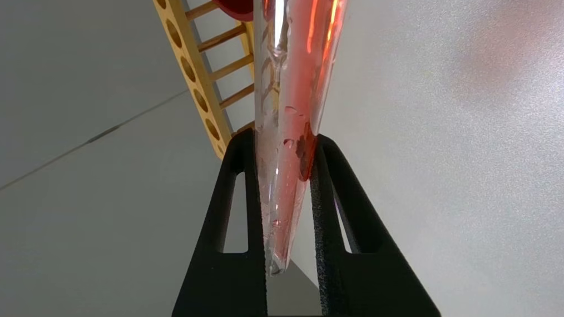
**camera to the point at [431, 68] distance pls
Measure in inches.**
8.3

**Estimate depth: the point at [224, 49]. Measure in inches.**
17.4

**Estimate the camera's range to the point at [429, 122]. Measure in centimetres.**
23.4

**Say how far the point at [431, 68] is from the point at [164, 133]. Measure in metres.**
0.420

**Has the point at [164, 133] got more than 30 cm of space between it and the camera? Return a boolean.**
true

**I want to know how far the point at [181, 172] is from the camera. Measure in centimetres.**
57.9

